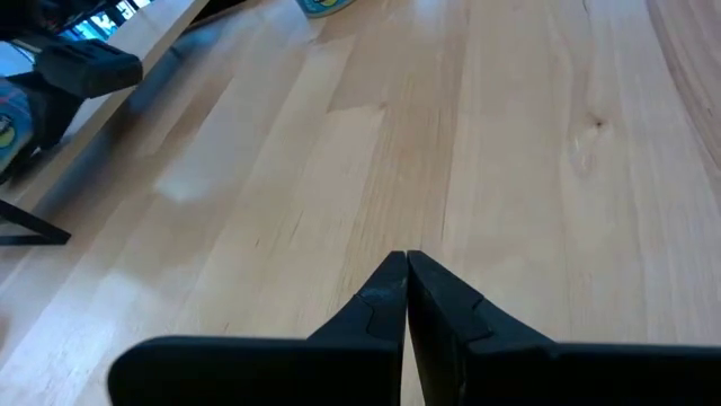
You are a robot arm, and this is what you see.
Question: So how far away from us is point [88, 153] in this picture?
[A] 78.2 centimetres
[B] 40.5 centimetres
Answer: [B] 40.5 centimetres

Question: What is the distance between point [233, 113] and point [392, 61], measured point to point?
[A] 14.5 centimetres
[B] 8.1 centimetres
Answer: [A] 14.5 centimetres

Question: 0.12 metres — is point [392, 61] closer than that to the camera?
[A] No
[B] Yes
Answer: [A] No

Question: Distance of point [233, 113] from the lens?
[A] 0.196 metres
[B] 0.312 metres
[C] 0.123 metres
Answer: [B] 0.312 metres

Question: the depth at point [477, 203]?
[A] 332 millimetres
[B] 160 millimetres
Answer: [B] 160 millimetres

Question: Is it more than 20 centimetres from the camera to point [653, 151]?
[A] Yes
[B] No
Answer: [B] No

